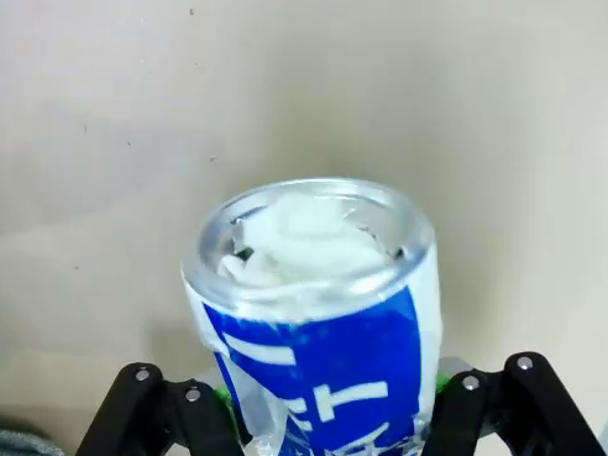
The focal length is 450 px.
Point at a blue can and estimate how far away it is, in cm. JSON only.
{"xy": [326, 361], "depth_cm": 8.2}
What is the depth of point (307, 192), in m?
0.10
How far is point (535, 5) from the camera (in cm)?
13.6
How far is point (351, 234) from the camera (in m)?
0.09
